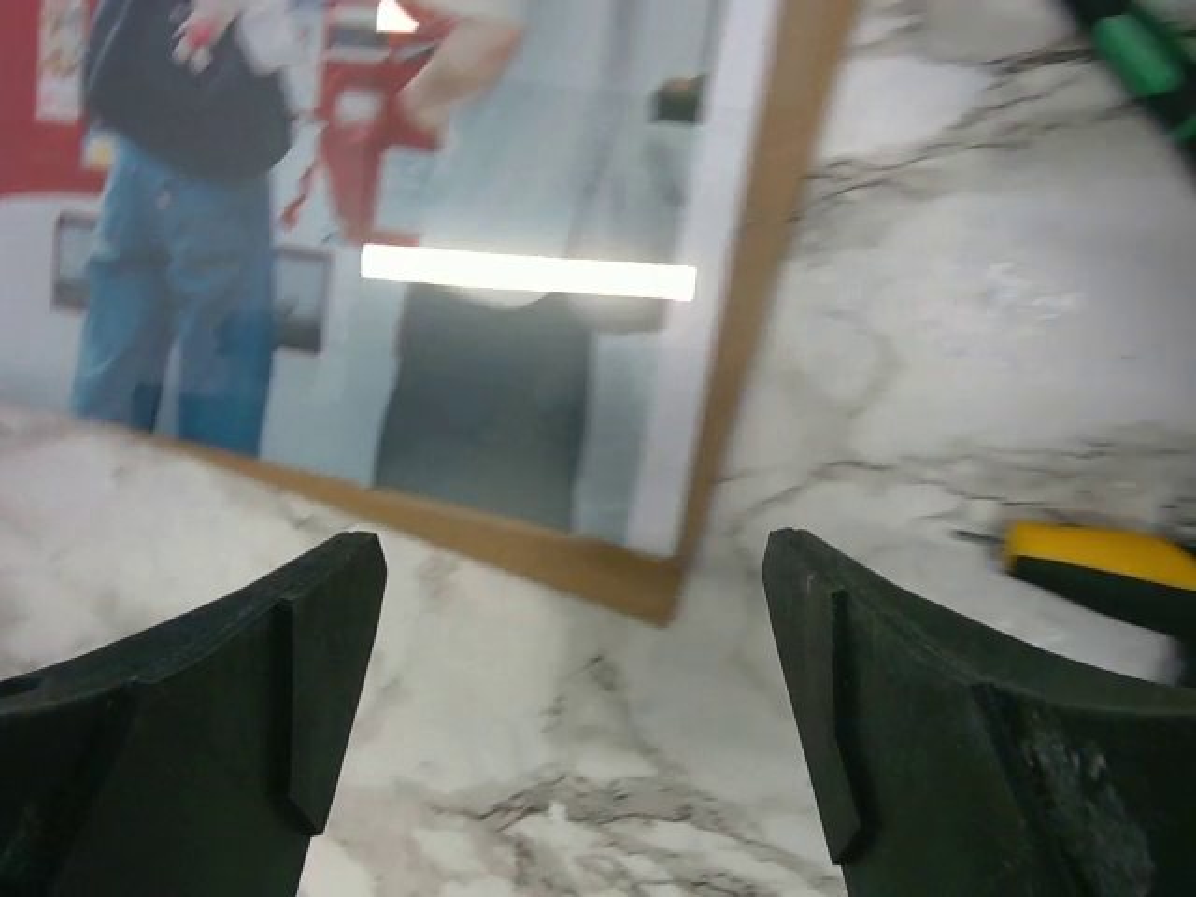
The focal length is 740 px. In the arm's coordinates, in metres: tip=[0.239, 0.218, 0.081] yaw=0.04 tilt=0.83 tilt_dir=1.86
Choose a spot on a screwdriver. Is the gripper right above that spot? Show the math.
Screwdriver: pixel (1131, 578)
Going straight down, the gripper lands at: (640, 506)
Error right in the picture ≈ 0.120 m
Error up in the picture ≈ -0.013 m
Picture right, in the arm's axes = (cos(yaw), sin(yaw)) = (cos(0.04), sin(0.04)) = (0.999, 0.040)
Picture up, in the arm's axes = (-sin(yaw), cos(yaw)) = (-0.040, 0.999)
Move = error right × picture right + error up × picture up = 0.120 × (0.999, 0.040) + (-0.013) × (-0.040, 0.999) = (0.120, -0.008) m
Goal = tip + move = (0.239, 0.218) + (0.120, -0.008) = (0.359, 0.210) m
Length of the move = √(0.120² + (-0.008)²) = 0.120 m
Lined up (within 0.02 m)? 0.120 ≥ 0.02, so no
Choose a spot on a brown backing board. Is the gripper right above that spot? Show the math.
Brown backing board: pixel (632, 583)
Going straight down, the gripper lands at: (640, 506)
Error right in the picture ≈ -0.003 m
Error up in the picture ≈ -0.023 m
Picture right, in the arm's axes = (cos(yaw), sin(yaw)) = (cos(0.04), sin(0.04)) = (0.999, 0.040)
Picture up, in the arm's axes = (-sin(yaw), cos(yaw)) = (-0.040, 0.999)
Move = error right × picture right + error up × picture up = -0.003 × (0.999, 0.040) + (-0.023) × (-0.040, 0.999) = (-0.002, -0.023) m
Goal = tip + move = (0.239, 0.218) + (-0.002, -0.023) = (0.237, 0.195) m
Length of the move = √((-0.002)² + (-0.023)²) = 0.023 m
Lined up (within 0.02 m)? 0.023 ≥ 0.02, so no
